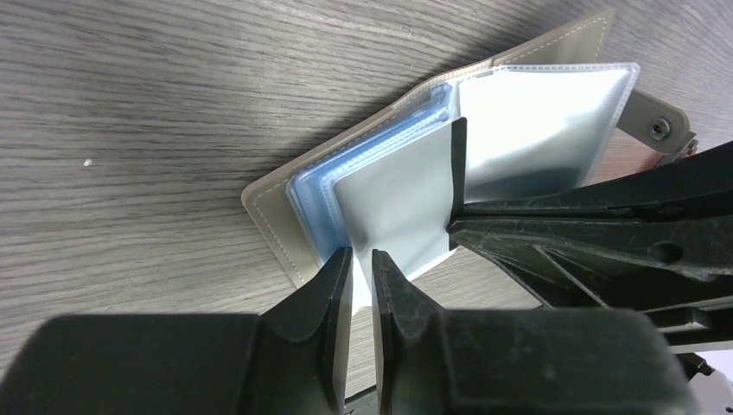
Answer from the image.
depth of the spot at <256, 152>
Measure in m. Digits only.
0.113
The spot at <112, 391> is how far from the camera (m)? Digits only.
0.030
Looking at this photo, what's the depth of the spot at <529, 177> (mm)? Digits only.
171
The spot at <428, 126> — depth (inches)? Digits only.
5.2
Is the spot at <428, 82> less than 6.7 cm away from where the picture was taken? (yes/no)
No
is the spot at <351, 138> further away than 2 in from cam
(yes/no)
Yes
